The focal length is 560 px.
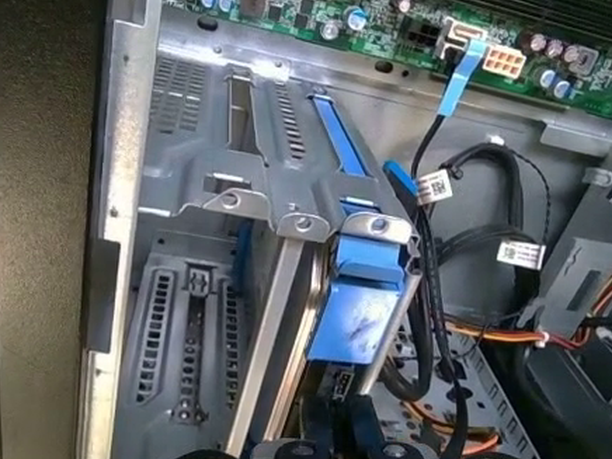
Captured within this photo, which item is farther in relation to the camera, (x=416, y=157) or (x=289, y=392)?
(x=416, y=157)

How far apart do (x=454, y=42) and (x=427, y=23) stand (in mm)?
15

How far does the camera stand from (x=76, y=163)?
0.102 meters

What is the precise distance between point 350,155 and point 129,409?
0.130m

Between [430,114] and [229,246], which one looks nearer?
[430,114]

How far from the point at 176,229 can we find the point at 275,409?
157 mm

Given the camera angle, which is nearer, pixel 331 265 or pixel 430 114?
pixel 331 265

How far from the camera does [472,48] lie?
9.50 inches

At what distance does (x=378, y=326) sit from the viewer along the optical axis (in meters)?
0.153

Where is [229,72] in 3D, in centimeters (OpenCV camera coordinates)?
(-3.4, -6.9, 24.8)

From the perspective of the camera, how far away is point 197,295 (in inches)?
11.46

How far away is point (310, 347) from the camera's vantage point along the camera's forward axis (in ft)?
0.500

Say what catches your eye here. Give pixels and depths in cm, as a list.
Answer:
- disk (358, 302): 14.7 cm

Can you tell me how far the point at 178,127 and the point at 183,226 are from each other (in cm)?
13.8

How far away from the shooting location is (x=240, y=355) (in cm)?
25.8

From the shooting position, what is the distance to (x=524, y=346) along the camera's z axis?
12.15 inches

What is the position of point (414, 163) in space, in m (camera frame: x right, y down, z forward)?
(0.055, -0.033, 0.285)

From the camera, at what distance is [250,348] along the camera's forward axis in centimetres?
15.9
